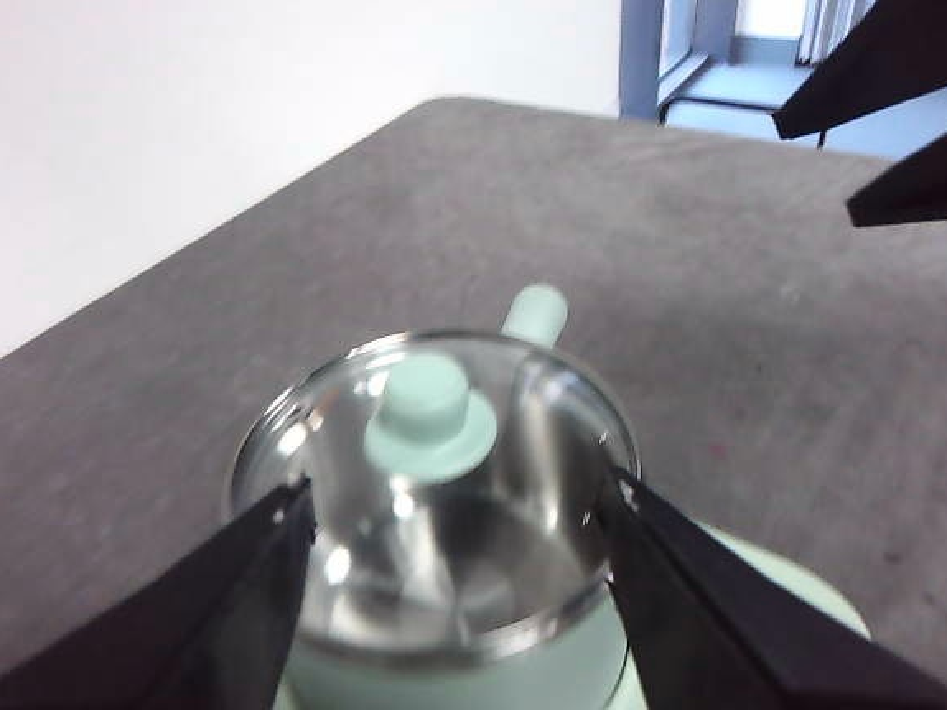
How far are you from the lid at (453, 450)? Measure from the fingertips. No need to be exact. The fingertips are 0.15 m from the lid at (453, 450).
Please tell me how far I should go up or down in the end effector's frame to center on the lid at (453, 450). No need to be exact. The up/down move of the end effector in its own frame that lines it up with the lid at (453, 450) is 0.07 m down.
